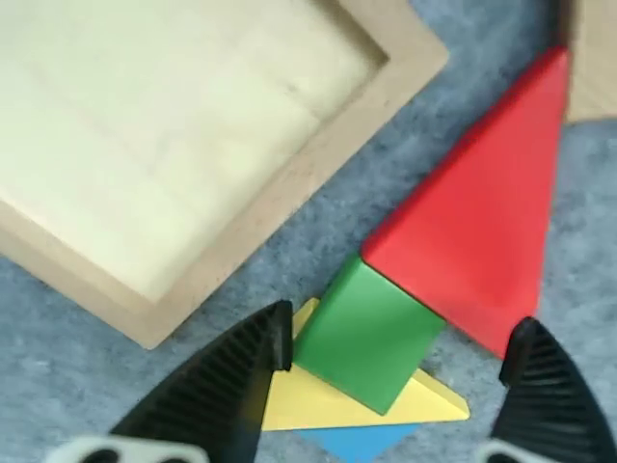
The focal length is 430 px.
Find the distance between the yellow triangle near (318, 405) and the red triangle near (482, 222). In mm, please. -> I get 79 mm.
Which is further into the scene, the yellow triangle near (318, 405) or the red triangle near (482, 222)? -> Probably the yellow triangle.
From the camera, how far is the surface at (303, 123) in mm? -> That's 111 mm.
